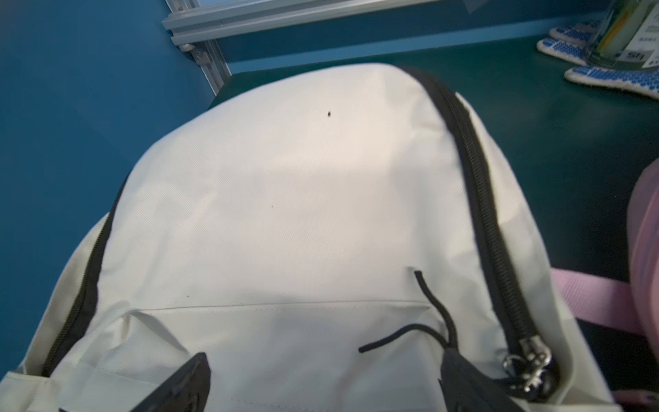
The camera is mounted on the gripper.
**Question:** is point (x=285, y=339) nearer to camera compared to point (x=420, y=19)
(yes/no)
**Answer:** Yes.

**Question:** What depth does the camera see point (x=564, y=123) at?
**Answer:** 0.218 meters.

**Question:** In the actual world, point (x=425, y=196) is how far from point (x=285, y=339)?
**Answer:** 0.129 meters.

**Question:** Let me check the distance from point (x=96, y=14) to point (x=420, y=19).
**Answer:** 0.405 meters.

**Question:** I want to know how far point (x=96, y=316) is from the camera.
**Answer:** 0.178 meters.

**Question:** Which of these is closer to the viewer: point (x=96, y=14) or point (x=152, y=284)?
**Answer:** Point (x=152, y=284).

